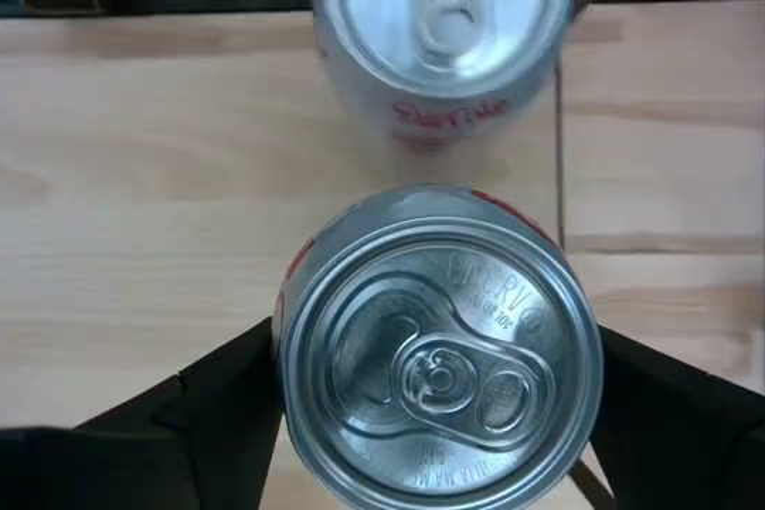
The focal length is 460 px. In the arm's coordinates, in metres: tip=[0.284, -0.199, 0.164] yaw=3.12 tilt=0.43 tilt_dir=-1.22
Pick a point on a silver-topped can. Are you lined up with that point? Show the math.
Silver-topped can: pixel (434, 364)
Spot straight below the gripper: (428, 339)
Offset right in the image ≈ 0.003 m
Offset up in the image ≈ -0.001 m
Image right, in the arm's axes = (cos(yaw), sin(yaw)) = (cos(3.12), sin(3.12)) = (-1.000, 0.022)
Image up, in the arm's axes = (-sin(yaw), cos(yaw)) = (-0.022, -1.000)
Move = offset right · image right + offset up · image up = 0.003 · (-1.000, 0.022) + (-0.001) · (-0.022, -1.000) = (-0.003, 0.001) m
New position = tip + move = (0.284, -0.199) + (-0.003, 0.001) = (0.281, -0.198) m
Distance to move = √((-0.003)² + 0.001²) = 0.003 m
Lined up (within 0.02 m)? 0.003 < 0.02, so yes
